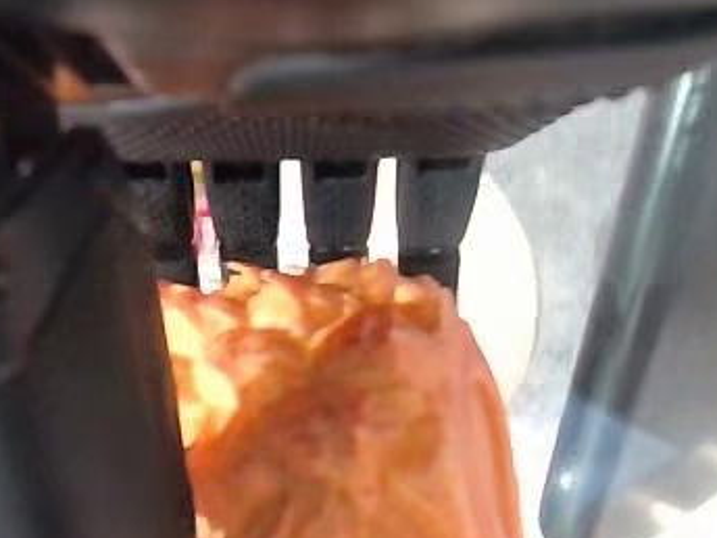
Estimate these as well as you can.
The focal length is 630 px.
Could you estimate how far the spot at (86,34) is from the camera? Roughly 5.0 cm.
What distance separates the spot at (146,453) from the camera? Roughly 5.9 cm.
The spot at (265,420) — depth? Roughly 9.5 cm.
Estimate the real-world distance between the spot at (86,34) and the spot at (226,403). Roughly 6.2 cm.
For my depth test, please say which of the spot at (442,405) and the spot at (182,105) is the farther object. The spot at (442,405).
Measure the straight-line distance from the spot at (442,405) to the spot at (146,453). Roughly 5.5 cm.
